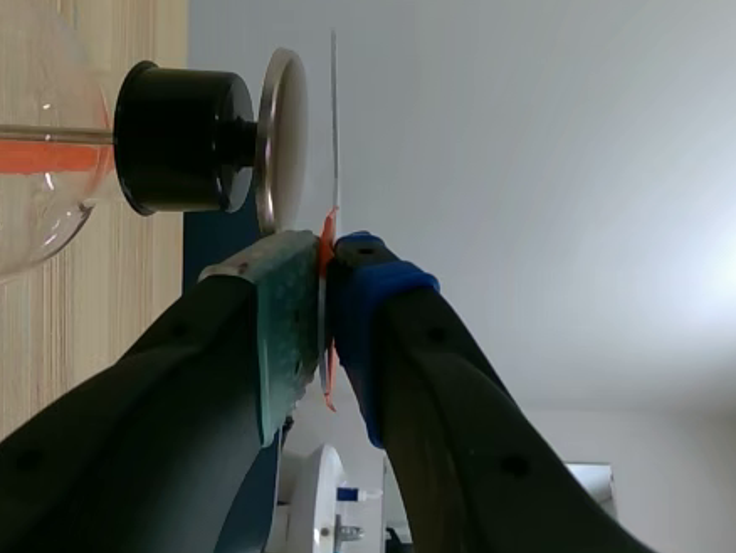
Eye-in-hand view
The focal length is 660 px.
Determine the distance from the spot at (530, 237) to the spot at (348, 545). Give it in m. The distance is about 1.5 m.
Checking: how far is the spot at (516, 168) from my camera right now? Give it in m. Roughly 1.4 m from the viewpoint.
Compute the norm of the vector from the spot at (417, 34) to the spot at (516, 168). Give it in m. It comes to 0.4 m.
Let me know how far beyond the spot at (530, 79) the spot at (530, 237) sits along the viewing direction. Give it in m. I'd say 0.5 m.
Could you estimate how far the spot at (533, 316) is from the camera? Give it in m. Around 2.0 m.
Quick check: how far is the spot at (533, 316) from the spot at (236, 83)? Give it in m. The distance is about 2.0 m.
